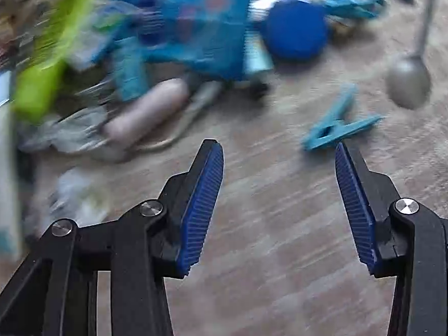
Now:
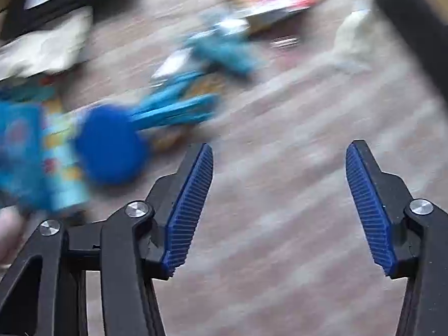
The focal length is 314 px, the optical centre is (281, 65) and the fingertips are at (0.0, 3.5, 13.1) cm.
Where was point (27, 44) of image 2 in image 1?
out of view
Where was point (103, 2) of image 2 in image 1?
out of view
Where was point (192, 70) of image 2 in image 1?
out of view
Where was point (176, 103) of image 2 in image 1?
[355, 0]
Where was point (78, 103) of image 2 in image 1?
out of view
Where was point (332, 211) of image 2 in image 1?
out of view
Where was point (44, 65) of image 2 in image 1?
out of view
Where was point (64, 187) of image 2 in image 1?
[253, 55]
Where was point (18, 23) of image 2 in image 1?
out of view
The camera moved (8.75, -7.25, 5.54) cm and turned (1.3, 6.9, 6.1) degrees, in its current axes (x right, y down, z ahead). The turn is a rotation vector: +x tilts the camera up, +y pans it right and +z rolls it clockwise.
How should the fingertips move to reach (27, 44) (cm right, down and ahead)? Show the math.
Same point in image 1: out of view, so can't triangulate
Estimated depth ~ 18.0 cm
Right of the camera ~ -19.2 cm
Down from the camera ~ -1.6 cm
From the fingertips = (right, down, depth) - fingertips = (-19.2, -1.6, 18.0) - (0.0, 3.5, 13.1) = (-19.2, -5.1, 4.9) cm
Between the fingers? no
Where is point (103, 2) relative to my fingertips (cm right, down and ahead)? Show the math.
Same point in image 1: out of view, so can't triangulate
Estimated depth ~ 24.4 cm
Right of the camera ~ -15.9 cm
Down from the camera ~ -5.7 cm
From the fingertips = (right, down, depth) - fingertips = (-15.9, -5.7, 24.4) - (0.0, 3.5, 13.1) = (-15.9, -9.2, 11.3) cm
Between the fingers? no
